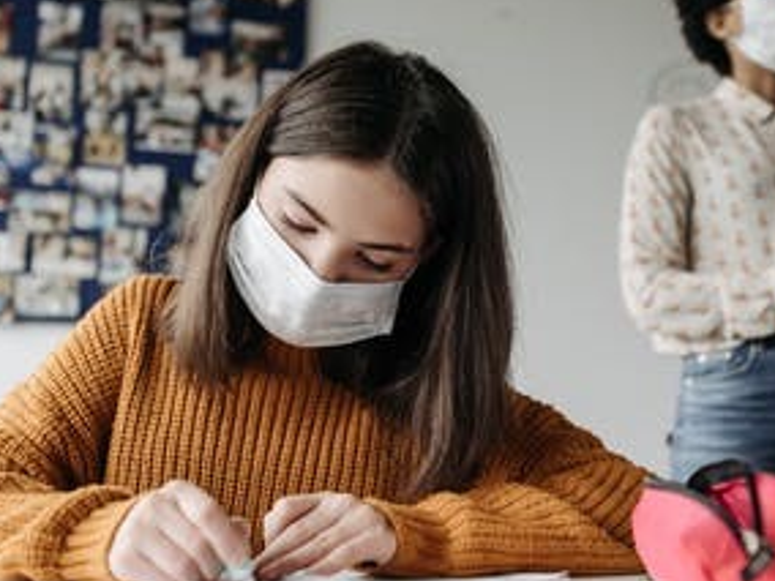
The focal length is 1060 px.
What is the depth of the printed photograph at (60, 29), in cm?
242.2
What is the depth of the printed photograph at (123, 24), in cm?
245.1
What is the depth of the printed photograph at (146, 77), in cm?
244.9
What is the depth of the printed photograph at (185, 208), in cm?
245.1
